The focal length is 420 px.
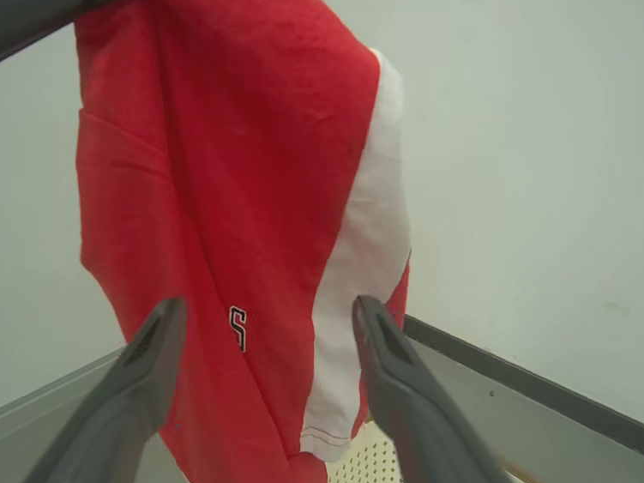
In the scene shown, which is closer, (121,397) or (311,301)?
(121,397)

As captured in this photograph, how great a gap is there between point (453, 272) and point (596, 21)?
1.273 ft

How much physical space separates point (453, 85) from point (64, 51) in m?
0.576

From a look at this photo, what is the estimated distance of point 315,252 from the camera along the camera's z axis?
0.571 ft

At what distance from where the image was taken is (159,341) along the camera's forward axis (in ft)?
0.308

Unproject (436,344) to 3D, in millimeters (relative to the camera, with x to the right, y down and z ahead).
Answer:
(224, 202, 833)

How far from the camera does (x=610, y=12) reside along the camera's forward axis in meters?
0.508

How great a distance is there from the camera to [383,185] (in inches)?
6.44

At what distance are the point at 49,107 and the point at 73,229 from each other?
0.621ft

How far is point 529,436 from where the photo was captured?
66.2cm

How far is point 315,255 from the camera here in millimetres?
175

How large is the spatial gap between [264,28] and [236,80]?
19 millimetres

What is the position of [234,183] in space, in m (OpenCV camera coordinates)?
(-0.035, -0.023, 0.174)

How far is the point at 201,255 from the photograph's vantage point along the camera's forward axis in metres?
0.181

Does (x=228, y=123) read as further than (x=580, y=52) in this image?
No

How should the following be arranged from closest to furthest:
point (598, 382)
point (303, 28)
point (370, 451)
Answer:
point (303, 28)
point (370, 451)
point (598, 382)

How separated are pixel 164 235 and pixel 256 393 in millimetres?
82

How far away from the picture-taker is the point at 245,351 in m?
0.187

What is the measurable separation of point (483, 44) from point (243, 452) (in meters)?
0.615

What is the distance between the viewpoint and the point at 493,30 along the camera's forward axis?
0.603 m

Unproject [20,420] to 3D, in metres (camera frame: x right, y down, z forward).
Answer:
(-0.537, 0.315, 0.673)

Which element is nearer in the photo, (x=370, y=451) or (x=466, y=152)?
(x=370, y=451)

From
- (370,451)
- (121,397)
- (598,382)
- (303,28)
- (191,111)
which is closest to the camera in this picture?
(121,397)
